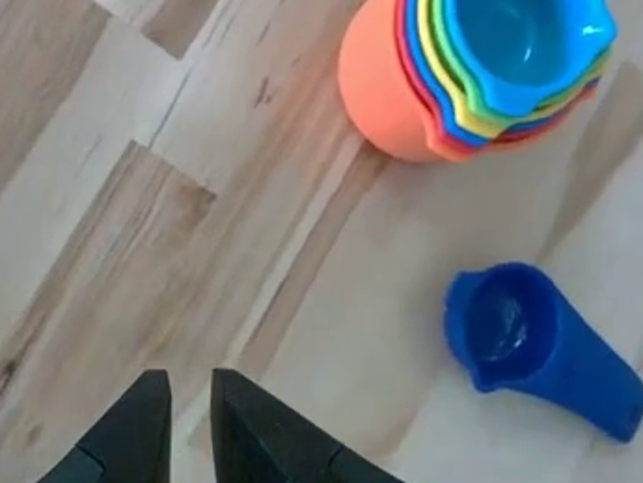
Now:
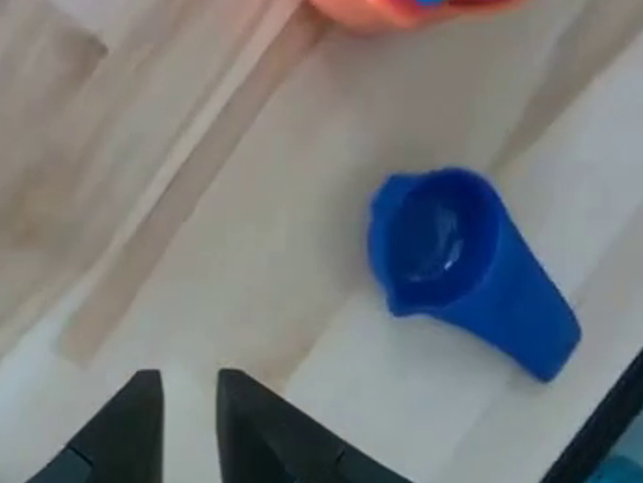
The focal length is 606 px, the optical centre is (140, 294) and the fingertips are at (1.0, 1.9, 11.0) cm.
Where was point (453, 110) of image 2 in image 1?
[499, 216]
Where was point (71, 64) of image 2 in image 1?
[187, 209]
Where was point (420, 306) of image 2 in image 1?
[501, 382]
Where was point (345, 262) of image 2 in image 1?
[428, 351]
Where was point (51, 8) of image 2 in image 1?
[168, 169]
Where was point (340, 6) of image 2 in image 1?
[398, 146]
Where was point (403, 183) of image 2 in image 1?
[472, 278]
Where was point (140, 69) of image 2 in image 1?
[242, 208]
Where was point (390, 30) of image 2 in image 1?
[441, 162]
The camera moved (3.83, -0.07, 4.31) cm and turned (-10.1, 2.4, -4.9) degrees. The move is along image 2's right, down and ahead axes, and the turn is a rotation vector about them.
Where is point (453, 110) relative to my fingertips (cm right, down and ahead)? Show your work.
Match in image 1: (499, 216)
Lens distortion: small
Corrected for the turn = (499, 216) rotated by (10.1, -2.4, 4.9) degrees = (487, 138)
Shift in x = 487 − 453 = 34 px
Pixels from centre = 487 − 140 = 347 px
Depth = (focal length × move right − pixels from centre × move ahead) ÷ shift = (606 × 3.83 − 347 × 4.31) ÷ 34 = (2320.98 − 1495.57) ÷ 34 = 825.41 ÷ 34 = 24.3 cm
Right of the camera ≈ 12.7 cm
Down from the camera ≈ -7.5 cm
From the fingertips = (right, down, depth) − fingertips = (12.7, -7.5, 24.3) − (1.0, 1.9, 11.0) = (11.7, -9.4, 13.3) cm
Would closing now pinch that exact spot? no
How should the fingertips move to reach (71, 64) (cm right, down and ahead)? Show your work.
Match in image 1: (187, 209)
Lens distortion: small
Corrected for the turn = (187, 209) rotated by (10.1, -2.4, 4.9) degrees = (175, 100)
Shift in x = 175 − 71 = 104 px
Pixels from centre = 175 − 140 = 35 px
Depth = (focal length × move right − pixels from centre × move ahead) ÷ shift = (606 × 3.83 − 35 × 4.31) ÷ 104 = (2320.98 − 150.85) ÷ 104 = 2170.13 ÷ 104 = 20.9 cm
Right of the camera = (x − centre x) × depth ÷ focal length = (71 − 140) × 20.9 ÷ 606 = -2.4 cm
Down from the camera = (y − centre y) × depth ÷ focal length = (64 − 294) × 20.9 ÷ 606 = -7.9 cm
From the fingertips = (right, down, depth) − fingertips = (-2.4, -7.9, 20.9) − (1.0, 1.9, 11.0) = (-3.4, -9.8, 9.9) cm
Would closing now pinch that exact spot? no
